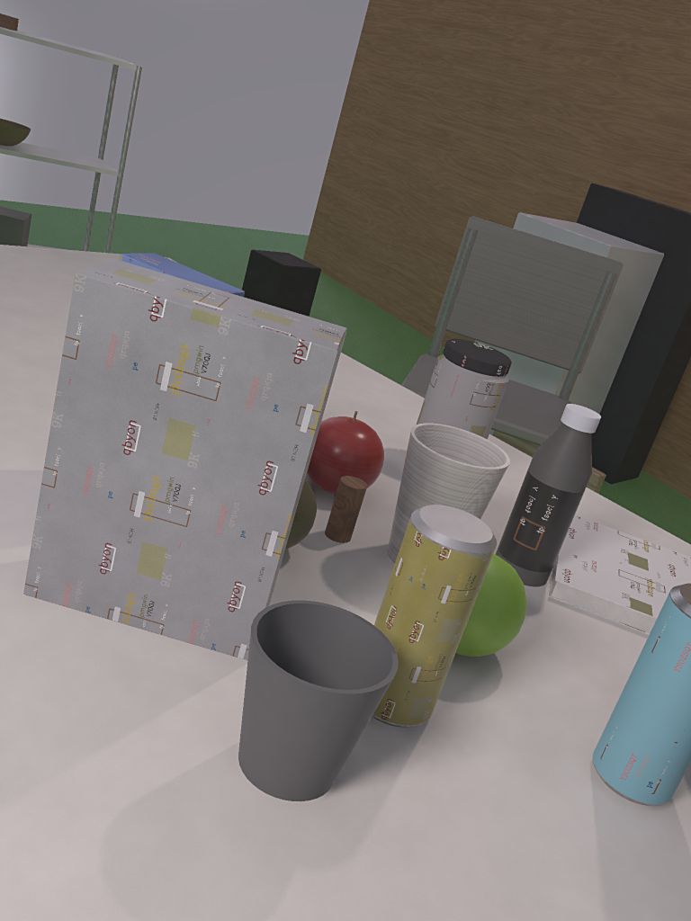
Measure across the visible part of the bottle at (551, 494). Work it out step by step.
Physical span ≈ 4.9 cm
Edges: (522, 483), (577, 505)
Apparent span = √((577 - 522)² + (505 - 483)²) = 59 px
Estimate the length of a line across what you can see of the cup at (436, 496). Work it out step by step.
Physical span ≈ 7.1 cm
Edges: (400, 489), (486, 506)
Apparent span = √((486 - 400)² + (506 - 489)²) = 88 px
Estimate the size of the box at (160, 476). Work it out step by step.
Physical span ≈ 22.0 cm
Edges: (120, 622), (214, 289)
Apparent span = √((214 - 120)² + (622 - 289)²) = 346 px
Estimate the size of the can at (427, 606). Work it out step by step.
Physical span ≈ 13.9 cm
Edges: (387, 724), (460, 510)
Apparent span = √((460 - 387)² + (724 - 510)²) = 226 px
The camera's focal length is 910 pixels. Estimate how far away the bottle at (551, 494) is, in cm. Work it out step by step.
Distance from the camera = focal length · physical span / apparent span = 910 · 4.9 / 59 = 75.6 cm
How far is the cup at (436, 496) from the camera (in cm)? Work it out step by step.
Distance from the camera = focal length · physical span / apparent span = 910 · 7.1 / 88 = 73.4 cm
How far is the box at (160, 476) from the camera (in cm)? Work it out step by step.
Distance from the camera = focal length · physical span / apparent span = 910 · 22.0 / 346 = 57.9 cm
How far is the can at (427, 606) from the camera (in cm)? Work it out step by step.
Distance from the camera = focal length · physical span / apparent span = 910 · 13.9 / 226 = 56.0 cm
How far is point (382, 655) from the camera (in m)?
0.495
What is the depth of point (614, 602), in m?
0.770
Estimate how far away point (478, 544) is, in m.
0.518
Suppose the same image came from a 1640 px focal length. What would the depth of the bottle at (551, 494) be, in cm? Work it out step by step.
Distance from the camera = focal length · physical span / apparent span = 1640 · 4.9 / 59 = 136.2 cm
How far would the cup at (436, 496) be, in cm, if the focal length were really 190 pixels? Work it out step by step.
Distance from the camera = focal length · physical span / apparent span = 190 · 7.1 / 88 = 15.3 cm
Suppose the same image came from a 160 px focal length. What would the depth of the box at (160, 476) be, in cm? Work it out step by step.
Distance from the camera = focal length · physical span / apparent span = 160 · 22.0 / 346 = 10.2 cm
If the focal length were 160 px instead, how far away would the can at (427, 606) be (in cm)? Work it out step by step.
Distance from the camera = focal length · physical span / apparent span = 160 · 13.9 / 226 = 9.8 cm
